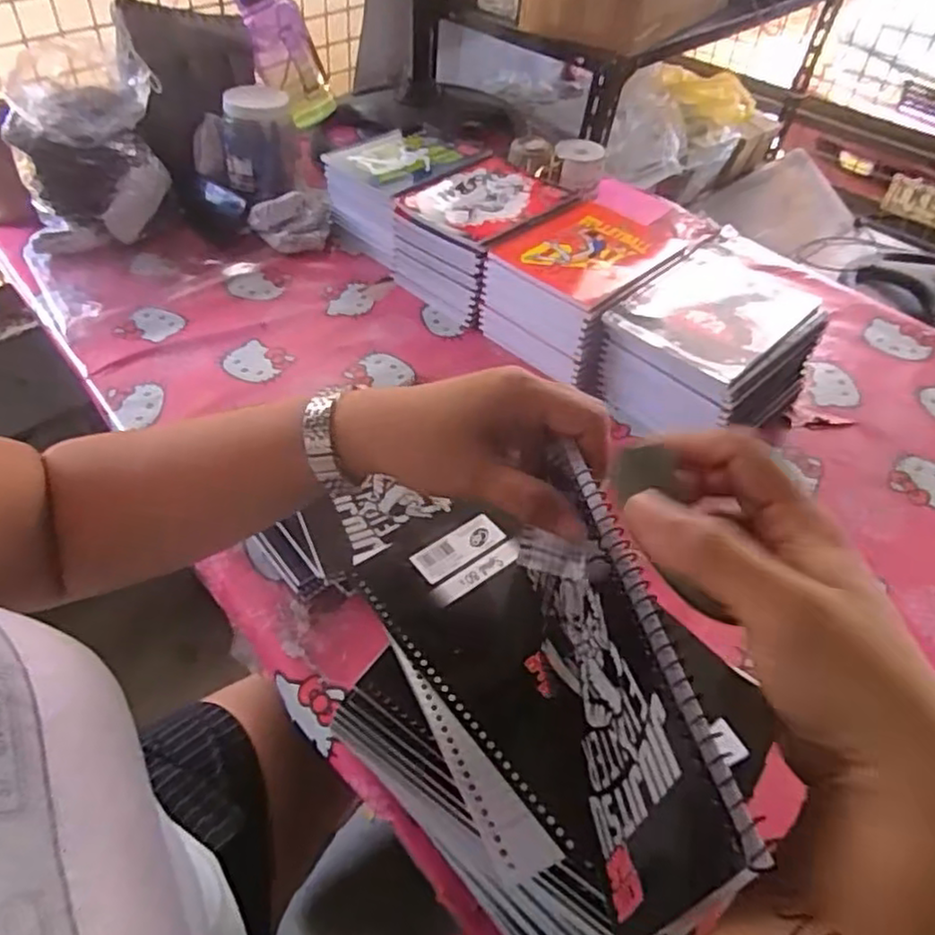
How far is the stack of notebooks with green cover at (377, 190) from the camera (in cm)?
101.6
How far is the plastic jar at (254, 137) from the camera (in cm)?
105.3
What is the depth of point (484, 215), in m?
0.879
